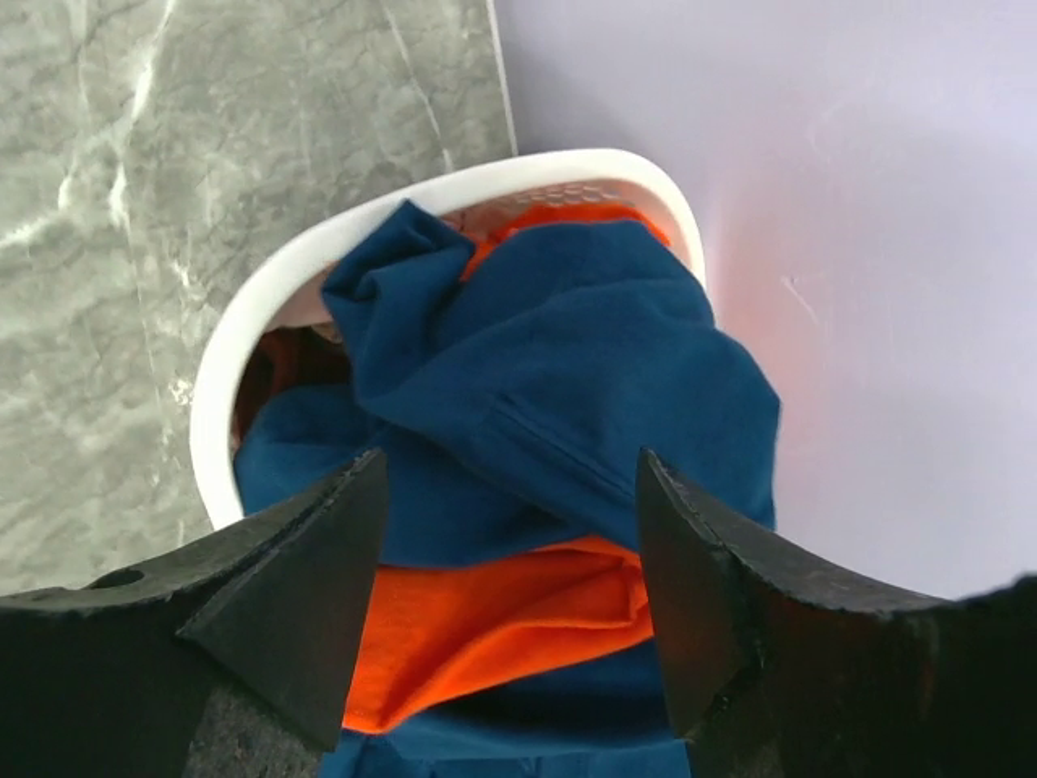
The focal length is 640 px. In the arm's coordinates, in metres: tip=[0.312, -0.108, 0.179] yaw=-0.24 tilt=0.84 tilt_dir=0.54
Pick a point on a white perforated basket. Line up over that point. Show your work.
White perforated basket: at (498, 190)
Going straight down, the gripper lands at: (474, 444)
Offset right in the image ≈ 0.056 m
Offset up in the image ≈ 0.059 m
Image right, in the arm's axes = (cos(yaw), sin(yaw)) = (cos(-0.24), sin(-0.24)) = (0.971, -0.238)
Image up, in the arm's axes = (-sin(yaw), cos(yaw)) = (0.238, 0.971)
Move = offset right × image right + offset up × image up = 0.056 × (0.971, -0.238) + 0.059 × (0.238, 0.971) = (0.068, 0.044) m
Goal = tip + move = (0.312, -0.108) + (0.068, 0.044) = (0.380, -0.064) m
Length of the move = √(0.068² + 0.044²) = 0.081 m
Lined up already (within 0.02 m)? 0.081 ≥ 0.02, so no
